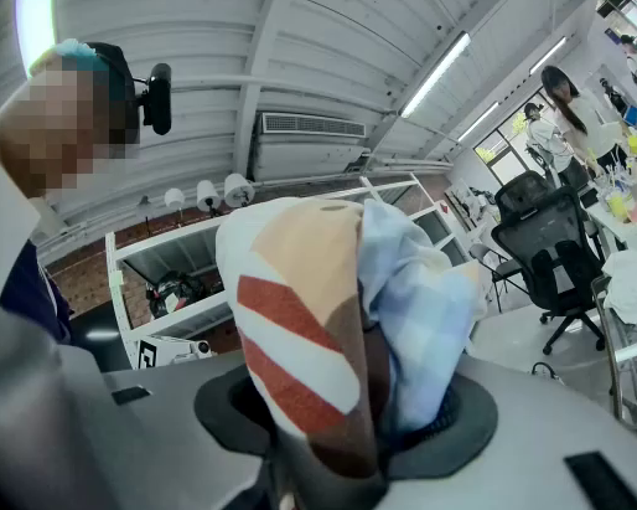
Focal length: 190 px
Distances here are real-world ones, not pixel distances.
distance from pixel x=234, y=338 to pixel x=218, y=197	0.97 m
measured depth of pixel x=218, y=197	1.17 m
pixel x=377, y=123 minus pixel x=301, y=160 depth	0.33 m
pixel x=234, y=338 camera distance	1.27 m
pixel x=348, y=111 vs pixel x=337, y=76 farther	pixel x=348, y=111
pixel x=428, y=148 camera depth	3.25 m
